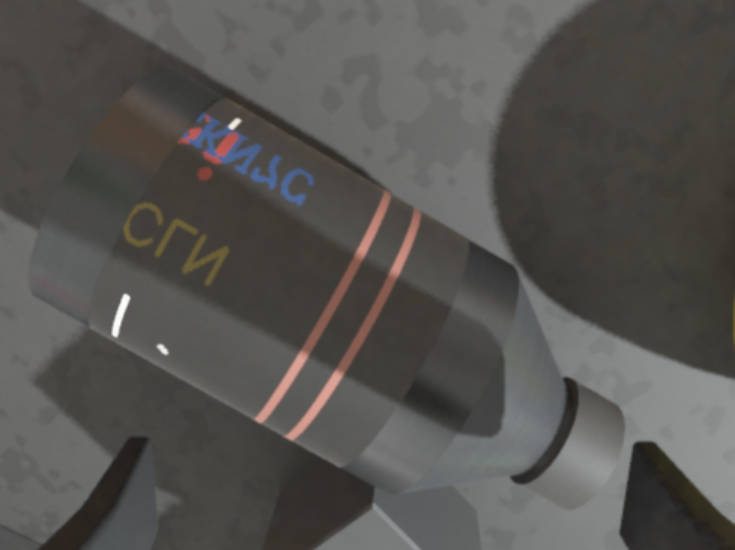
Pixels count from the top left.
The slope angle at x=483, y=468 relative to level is 39°.
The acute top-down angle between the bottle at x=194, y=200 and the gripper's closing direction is 29°.
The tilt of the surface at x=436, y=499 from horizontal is 90°.
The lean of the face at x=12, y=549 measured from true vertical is 0°.
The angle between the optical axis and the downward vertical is 19°.
